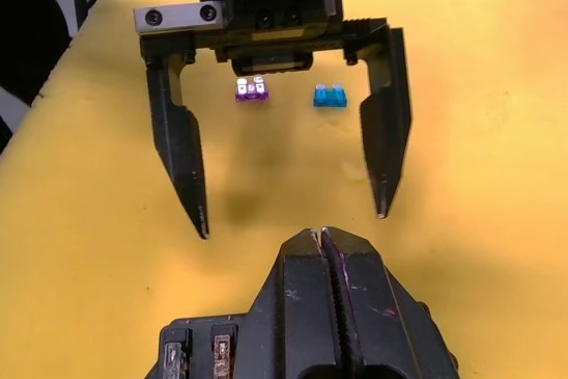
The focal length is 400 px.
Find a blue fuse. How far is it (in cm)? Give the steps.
Position in the image: (327, 98)
Edge pixels: (314, 96), (345, 96)
Size in pixels = 345 - 314 = 31 px
True size ~ 1.7 cm
Distance = focal length * true size / size in pixels = 400 * 1.7 / 31 = 21.9 cm
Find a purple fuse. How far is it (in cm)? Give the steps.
Position in the image: (248, 90)
Edge pixels: (237, 89), (266, 87)
Size in pixels = sqrt((266 - 237)**2 + (89 - 87)**2) = 29 px
True size ~ 1.7 cm
Distance = focal length * true size / size in pixels = 400 * 1.7 / 29 = 23.4 cm
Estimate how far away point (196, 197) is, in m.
0.153
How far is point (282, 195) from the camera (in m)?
0.194
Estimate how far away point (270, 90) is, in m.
0.237
